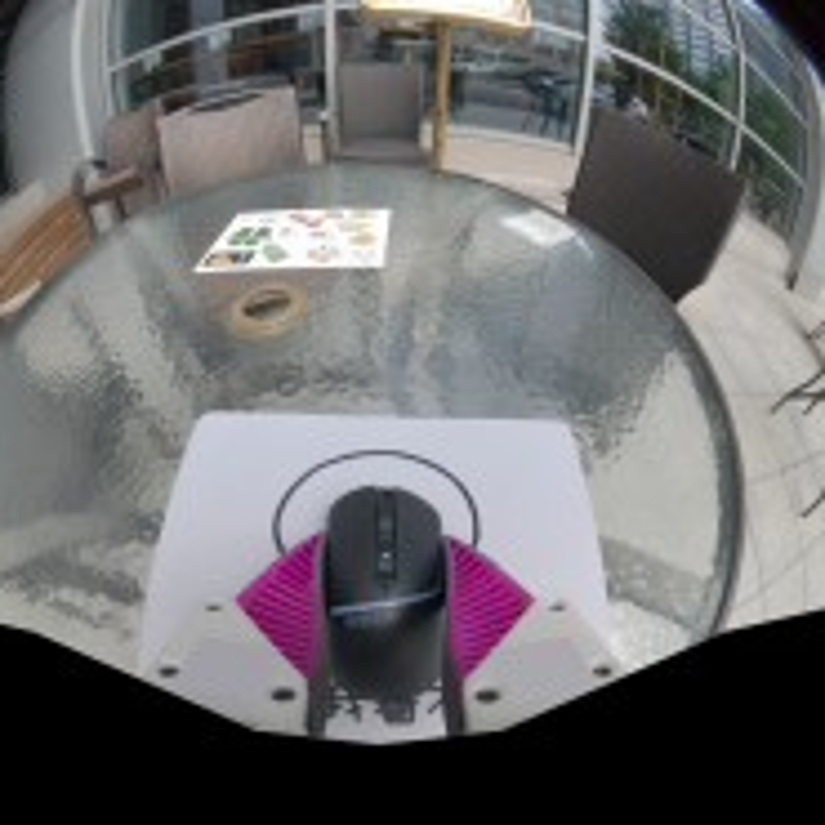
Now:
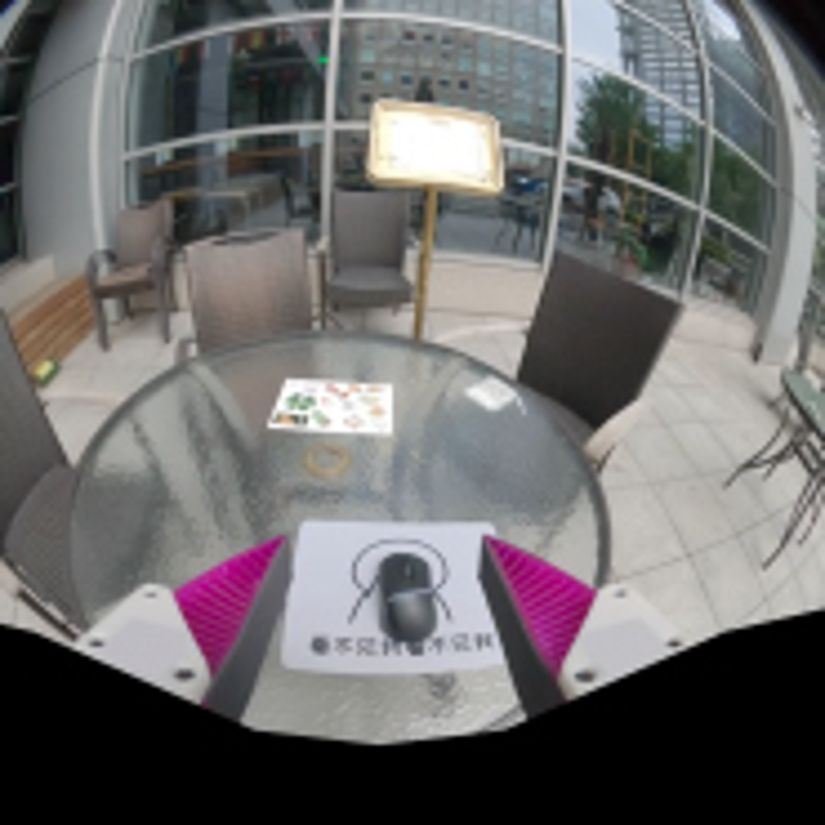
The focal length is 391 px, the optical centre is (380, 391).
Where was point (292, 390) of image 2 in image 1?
[241, 225]
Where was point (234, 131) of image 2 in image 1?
[226, 24]
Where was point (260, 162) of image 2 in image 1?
[261, 53]
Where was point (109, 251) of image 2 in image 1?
[97, 161]
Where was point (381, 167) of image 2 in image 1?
[378, 0]
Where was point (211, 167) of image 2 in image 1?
[208, 65]
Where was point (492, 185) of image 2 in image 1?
[517, 20]
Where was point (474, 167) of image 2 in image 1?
[493, 4]
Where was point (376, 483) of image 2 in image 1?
[347, 341]
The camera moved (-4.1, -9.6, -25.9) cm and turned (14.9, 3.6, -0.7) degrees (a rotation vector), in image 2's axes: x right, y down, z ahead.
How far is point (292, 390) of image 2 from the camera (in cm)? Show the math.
Match in image 1: (241, 225)
Lens distortion: too large to triangulate
Depth by eye ≈ 75.8 cm
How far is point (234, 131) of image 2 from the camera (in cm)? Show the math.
Match in image 1: (226, 24)
Lens distortion: too large to triangulate
Depth by eye ≈ 233.1 cm
